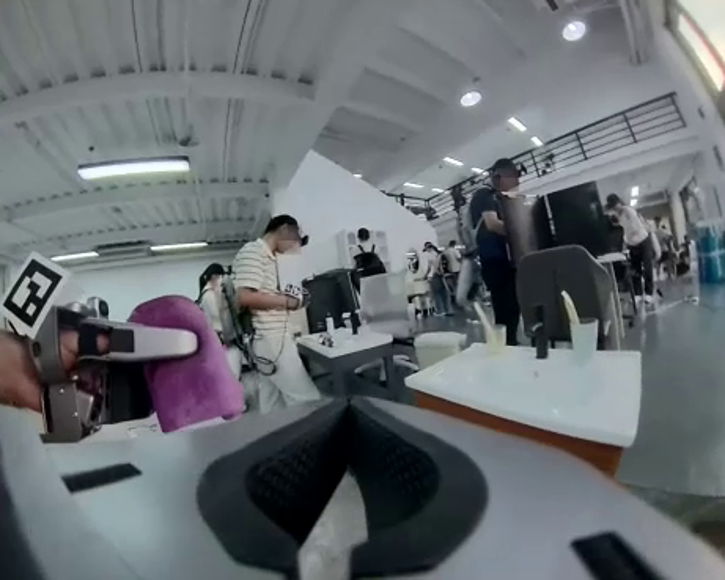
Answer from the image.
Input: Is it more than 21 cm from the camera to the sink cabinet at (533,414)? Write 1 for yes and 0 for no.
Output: 1
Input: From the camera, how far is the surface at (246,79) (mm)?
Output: 1357 mm
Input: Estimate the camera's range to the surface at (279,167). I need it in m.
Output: 2.64 m
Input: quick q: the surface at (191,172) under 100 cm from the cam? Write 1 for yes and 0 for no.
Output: 0
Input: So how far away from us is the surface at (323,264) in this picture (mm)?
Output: 3804 mm
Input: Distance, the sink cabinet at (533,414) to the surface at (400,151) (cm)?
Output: 708 cm
